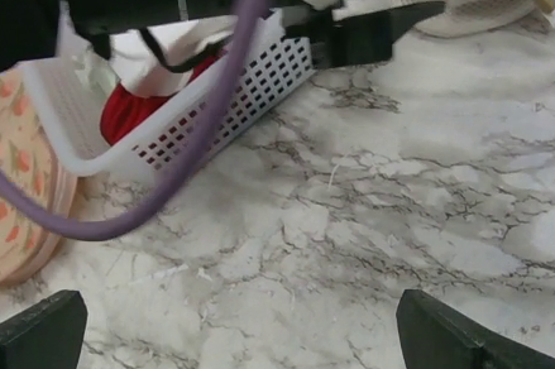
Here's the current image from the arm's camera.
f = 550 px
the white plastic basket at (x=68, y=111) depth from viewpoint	50 centimeters
